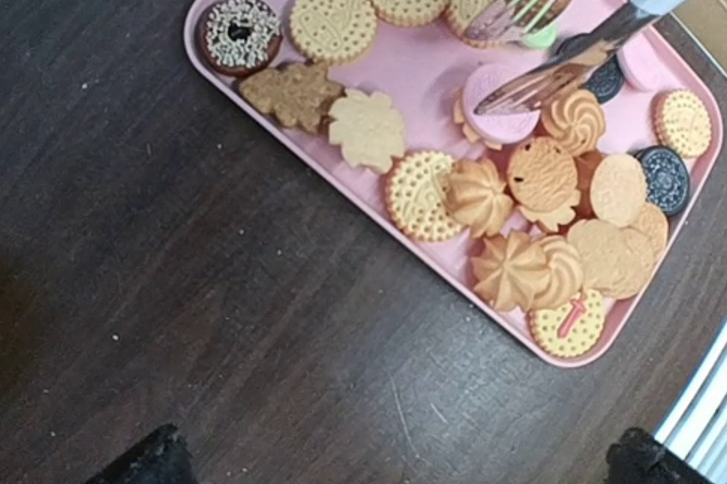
(1) Does shifting the gripper rightward move it toward the black cookie near (667,173)? Return a boolean.
Solution: true
(2) From the camera's view, compared with the black cookie near (667,173), is the tan cookie near (367,126) right or left?
Solution: left
